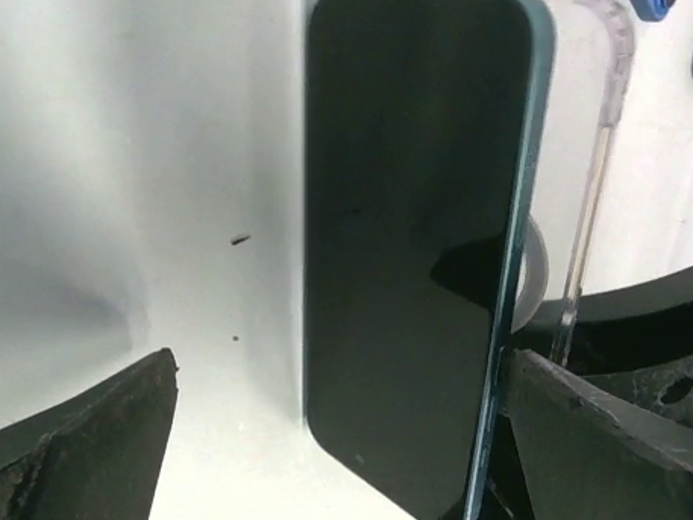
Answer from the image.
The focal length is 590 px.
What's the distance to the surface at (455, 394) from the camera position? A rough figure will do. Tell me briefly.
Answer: In this image, the depth of the surface at (455, 394) is roughly 15 cm.
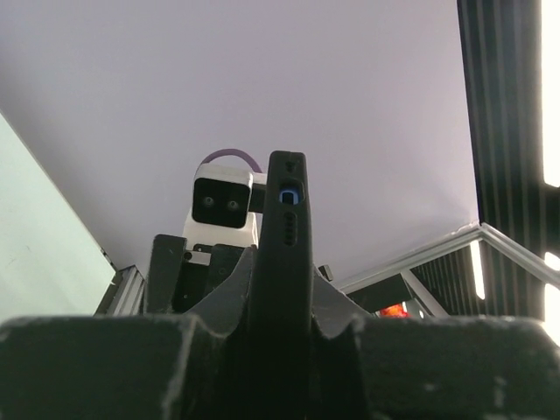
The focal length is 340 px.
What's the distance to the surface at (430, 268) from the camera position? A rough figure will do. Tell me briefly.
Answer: In this image, the depth of the surface at (430, 268) is roughly 447 cm.
